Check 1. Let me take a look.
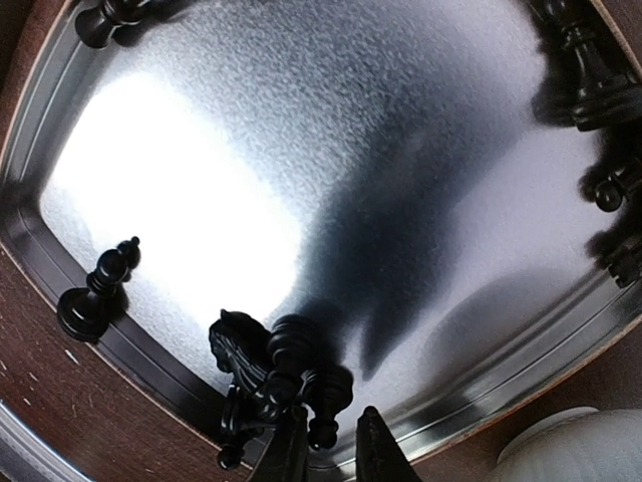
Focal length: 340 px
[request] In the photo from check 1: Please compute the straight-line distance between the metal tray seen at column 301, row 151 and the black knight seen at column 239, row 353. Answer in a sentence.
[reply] The estimated distance from the black knight seen at column 239, row 353 to the metal tray seen at column 301, row 151 is 5.8 cm.
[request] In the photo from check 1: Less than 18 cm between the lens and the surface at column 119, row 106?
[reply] yes
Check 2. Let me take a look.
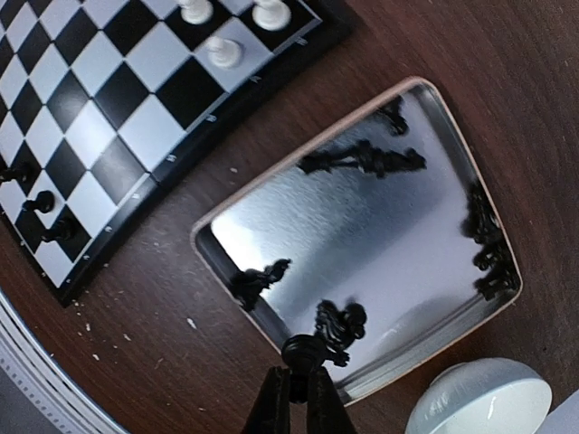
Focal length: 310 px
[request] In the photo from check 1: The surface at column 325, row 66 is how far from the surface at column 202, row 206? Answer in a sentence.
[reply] The estimated distance from the surface at column 325, row 66 to the surface at column 202, row 206 is 4.6 cm.
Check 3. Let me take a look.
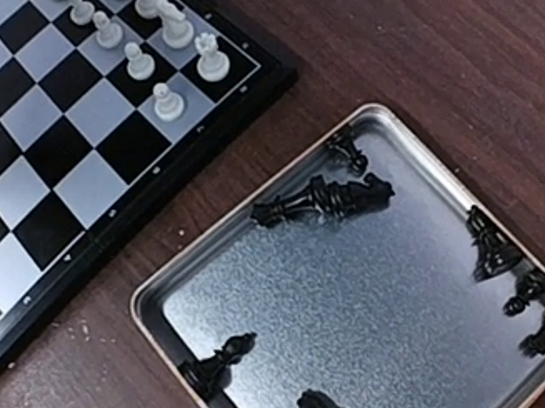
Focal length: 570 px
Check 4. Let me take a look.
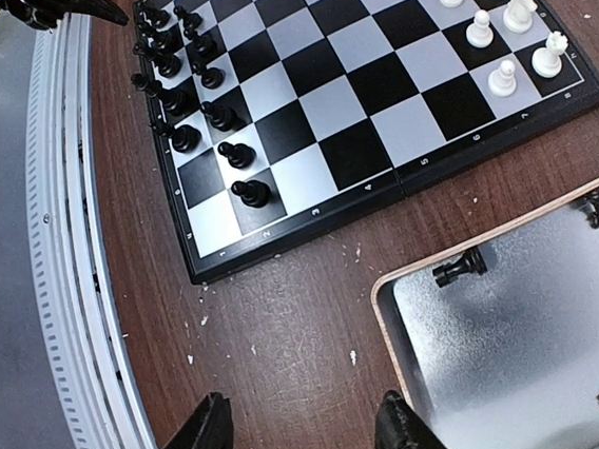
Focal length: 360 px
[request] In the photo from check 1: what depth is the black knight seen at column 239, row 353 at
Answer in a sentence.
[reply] From where the picture was taken, the black knight seen at column 239, row 353 is about 9.1 cm away.
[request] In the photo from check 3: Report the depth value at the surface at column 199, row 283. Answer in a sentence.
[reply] Looking through the camera, the surface at column 199, row 283 is about 28.3 cm away.
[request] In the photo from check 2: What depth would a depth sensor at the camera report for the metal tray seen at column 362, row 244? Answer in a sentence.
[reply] The estimated depth of the metal tray seen at column 362, row 244 from the camera is 18.5 cm.
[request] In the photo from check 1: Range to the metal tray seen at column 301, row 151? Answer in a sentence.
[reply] Measured from the camera, the metal tray seen at column 301, row 151 is 7.7 cm away.
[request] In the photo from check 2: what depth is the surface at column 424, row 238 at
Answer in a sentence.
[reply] The distance from the camera to the surface at column 424, row 238 comes out to 18.3 cm.
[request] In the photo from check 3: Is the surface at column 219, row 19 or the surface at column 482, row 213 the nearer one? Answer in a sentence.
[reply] The surface at column 219, row 19 and the surface at column 482, row 213 differ in depth, and the closer of them is the surface at column 482, row 213.
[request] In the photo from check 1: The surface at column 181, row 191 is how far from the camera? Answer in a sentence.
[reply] Relative to the camera, the surface at column 181, row 191 sits at a depth of 8.3 cm.
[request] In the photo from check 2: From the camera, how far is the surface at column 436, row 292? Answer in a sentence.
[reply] Seen from the camera, the surface at column 436, row 292 lies at a depth of 19.2 cm.
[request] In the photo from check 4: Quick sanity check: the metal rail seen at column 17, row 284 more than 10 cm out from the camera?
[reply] yes
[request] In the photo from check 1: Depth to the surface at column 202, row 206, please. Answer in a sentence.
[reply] The z-distance from the camera to the surface at column 202, row 206 is 8.4 cm.
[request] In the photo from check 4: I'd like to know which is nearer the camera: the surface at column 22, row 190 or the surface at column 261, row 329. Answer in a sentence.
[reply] Depth-wise, of the surface at column 22, row 190 and the surface at column 261, row 329, the nearer is the surface at column 261, row 329.
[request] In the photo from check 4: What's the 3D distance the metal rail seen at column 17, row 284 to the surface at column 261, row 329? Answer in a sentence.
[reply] The segment joining the metal rail seen at column 17, row 284 and the surface at column 261, row 329 has a length of 32.5 cm.
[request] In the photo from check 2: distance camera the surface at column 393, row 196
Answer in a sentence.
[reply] The distance between the lens and the surface at column 393, row 196 is 17.7 cm.
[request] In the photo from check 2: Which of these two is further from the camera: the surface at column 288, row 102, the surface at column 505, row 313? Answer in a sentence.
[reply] Of the surface at column 288, row 102 and the surface at column 505, row 313, the more remote from the camera is the surface at column 505, row 313.
